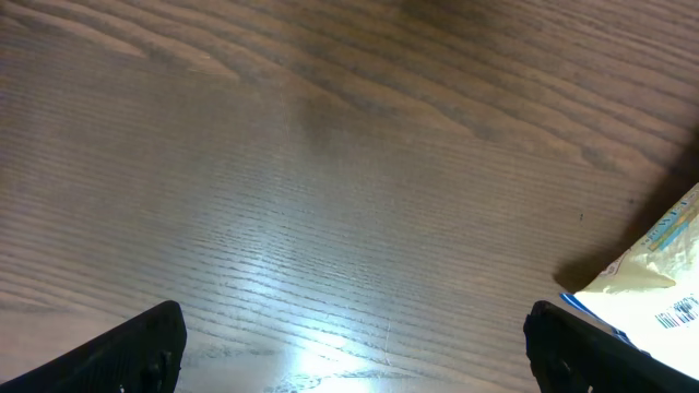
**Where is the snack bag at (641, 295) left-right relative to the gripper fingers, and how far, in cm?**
About 21.8 centimetres right, I think.

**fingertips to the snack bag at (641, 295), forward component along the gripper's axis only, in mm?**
Approximately 134 millimetres.

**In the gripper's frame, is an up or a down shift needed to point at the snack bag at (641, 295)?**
Move the gripper down.

